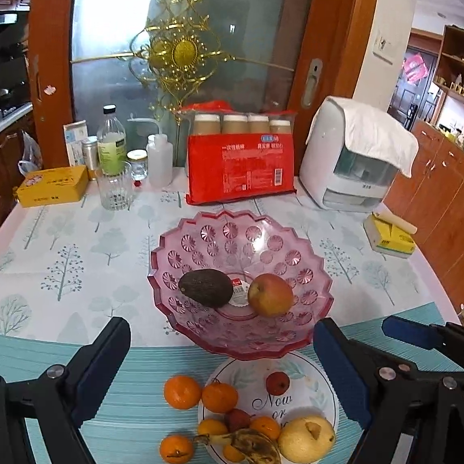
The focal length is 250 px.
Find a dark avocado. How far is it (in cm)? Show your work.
Position in the image: (210, 288)
Opposite edges: (185, 273), (230, 298)
Apparent size = sqrt((230 - 185)^2 + (298 - 273)^2) = 51 px
Physical size ≈ 7.5 cm
Distance = focal length * physical size / apparent size = 250 * 7.5 / 51 = 36.8 cm
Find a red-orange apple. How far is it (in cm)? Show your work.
Position in the image: (271, 297)
Opposite edges: (254, 280), (286, 312)
Apparent size = sqrt((286 - 254)^2 + (312 - 280)^2) = 45 px
Physical size ≈ 6.8 cm
Distance = focal length * physical size / apparent size = 250 * 6.8 / 45 = 37.8 cm
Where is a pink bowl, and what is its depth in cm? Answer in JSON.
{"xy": [245, 246], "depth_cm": 45.9}
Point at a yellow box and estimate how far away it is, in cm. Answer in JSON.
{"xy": [65, 183], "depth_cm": 49.4}
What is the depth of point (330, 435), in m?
0.216
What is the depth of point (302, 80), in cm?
54.0
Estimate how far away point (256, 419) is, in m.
0.256
